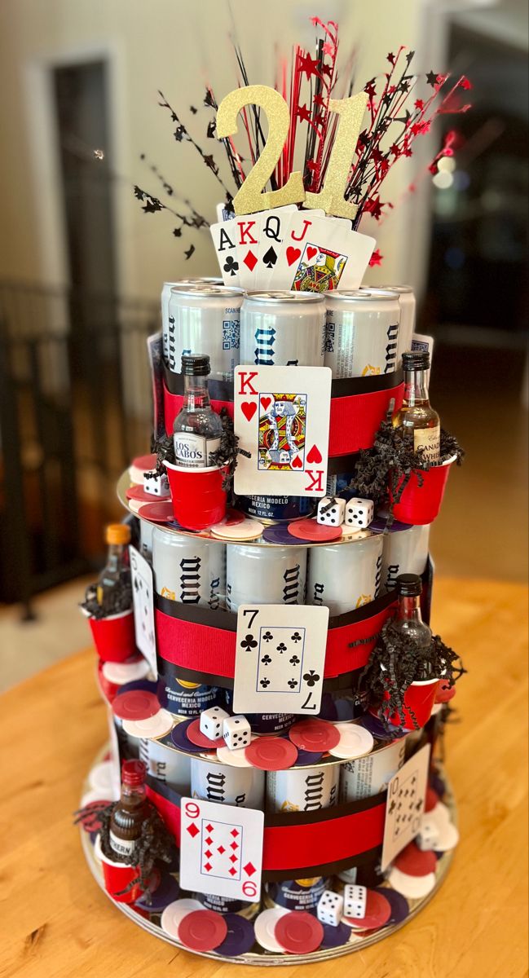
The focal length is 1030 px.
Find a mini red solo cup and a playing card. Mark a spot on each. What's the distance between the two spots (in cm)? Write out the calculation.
Mini red solo cup: pixel (424, 495), depth ≈ 67.8 cm
Playing card: pixel (143, 606), depth ≈ 75.2 cm
Gap across the image ≈ 20.9 cm
Depth gap = 75.2 − 67.8 = 7.4 cm
Total distance = √(gap across the image² + depth gap²) = √(20.9² + 7.4²) = 22.2 cm
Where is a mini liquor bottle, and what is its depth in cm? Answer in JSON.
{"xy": [196, 417], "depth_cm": 65.0}
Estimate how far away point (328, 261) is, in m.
0.691
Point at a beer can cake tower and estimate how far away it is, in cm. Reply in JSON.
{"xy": [284, 558], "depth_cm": 68.0}
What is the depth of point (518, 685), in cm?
99.3
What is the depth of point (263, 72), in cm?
75.4
